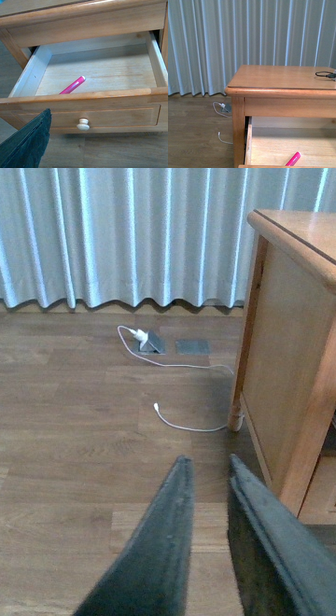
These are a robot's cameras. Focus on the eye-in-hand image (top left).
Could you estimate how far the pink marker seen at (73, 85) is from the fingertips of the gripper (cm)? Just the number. 32.3
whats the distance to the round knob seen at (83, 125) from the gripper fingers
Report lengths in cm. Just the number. 20.4
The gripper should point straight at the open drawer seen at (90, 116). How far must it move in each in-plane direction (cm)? left by 2.3, then down by 14.4
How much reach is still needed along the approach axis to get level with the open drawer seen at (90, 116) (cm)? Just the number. 14.4
